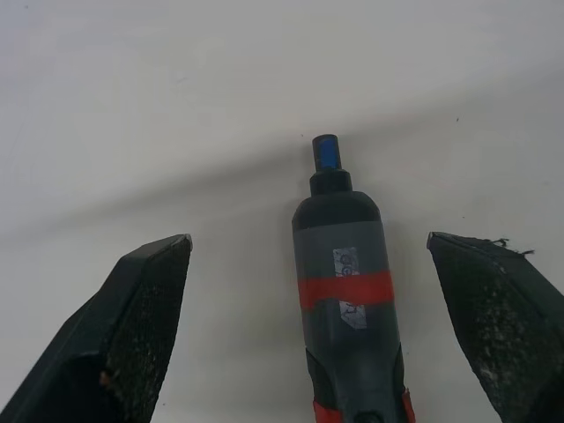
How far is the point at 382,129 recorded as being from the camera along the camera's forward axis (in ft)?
0.509

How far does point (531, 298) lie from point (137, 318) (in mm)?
74

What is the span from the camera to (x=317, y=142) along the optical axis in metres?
0.144

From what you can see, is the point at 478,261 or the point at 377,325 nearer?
the point at 478,261

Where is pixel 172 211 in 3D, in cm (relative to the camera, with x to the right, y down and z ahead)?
(-4.9, -0.1, 15.7)

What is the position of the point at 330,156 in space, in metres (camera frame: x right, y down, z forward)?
(0.020, -0.023, 0.141)

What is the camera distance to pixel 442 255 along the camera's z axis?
0.095 meters

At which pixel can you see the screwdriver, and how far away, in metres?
(345, 292), 0.121 metres

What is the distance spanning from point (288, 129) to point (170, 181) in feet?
0.193

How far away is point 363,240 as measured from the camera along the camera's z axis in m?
0.125

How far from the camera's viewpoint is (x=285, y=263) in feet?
0.486

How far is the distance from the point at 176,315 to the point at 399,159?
0.113 m

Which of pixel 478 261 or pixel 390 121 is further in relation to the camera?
pixel 390 121

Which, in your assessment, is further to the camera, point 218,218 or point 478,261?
point 218,218

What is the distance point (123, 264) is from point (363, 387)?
8.7cm

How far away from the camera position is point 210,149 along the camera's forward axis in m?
0.160

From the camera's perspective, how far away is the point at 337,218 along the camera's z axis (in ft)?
0.415

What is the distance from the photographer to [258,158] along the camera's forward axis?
0.157 m
